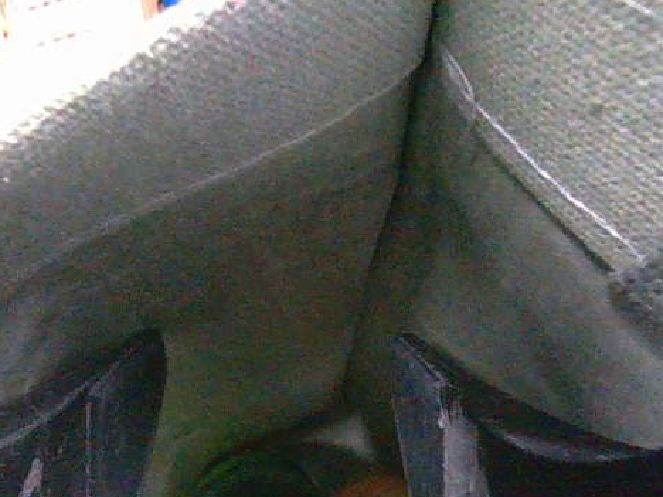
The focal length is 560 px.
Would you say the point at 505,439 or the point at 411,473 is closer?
the point at 505,439

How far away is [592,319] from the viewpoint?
0.277ft

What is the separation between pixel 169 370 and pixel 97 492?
0.056 metres

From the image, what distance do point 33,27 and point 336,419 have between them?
0.912 ft

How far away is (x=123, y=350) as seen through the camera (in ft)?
0.382

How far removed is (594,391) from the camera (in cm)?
9.4

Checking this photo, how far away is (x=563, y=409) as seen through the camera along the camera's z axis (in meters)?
0.107

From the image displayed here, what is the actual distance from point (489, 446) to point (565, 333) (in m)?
0.025

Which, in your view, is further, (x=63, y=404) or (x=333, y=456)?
(x=333, y=456)

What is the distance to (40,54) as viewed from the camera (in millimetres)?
315

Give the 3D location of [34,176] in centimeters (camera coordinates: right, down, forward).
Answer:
(-3.8, -0.9, 6.9)

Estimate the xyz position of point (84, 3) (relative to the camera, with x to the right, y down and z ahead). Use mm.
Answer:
(-140, -138, 311)

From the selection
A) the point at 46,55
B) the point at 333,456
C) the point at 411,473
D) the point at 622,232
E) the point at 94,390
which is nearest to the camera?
the point at 622,232

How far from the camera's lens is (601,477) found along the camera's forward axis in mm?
52

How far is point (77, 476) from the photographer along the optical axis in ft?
0.264

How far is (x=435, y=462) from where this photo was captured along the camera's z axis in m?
0.104

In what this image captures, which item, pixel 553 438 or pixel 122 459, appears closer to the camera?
pixel 553 438

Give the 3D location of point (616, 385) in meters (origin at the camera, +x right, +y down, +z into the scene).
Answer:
(0.044, 0.021, 0.088)

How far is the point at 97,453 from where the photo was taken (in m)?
0.089

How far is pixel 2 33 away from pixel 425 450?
32.8cm

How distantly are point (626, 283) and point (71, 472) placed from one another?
81mm

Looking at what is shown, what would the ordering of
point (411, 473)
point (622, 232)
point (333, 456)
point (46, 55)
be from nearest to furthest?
point (622, 232), point (411, 473), point (333, 456), point (46, 55)

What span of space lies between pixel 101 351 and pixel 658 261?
103mm
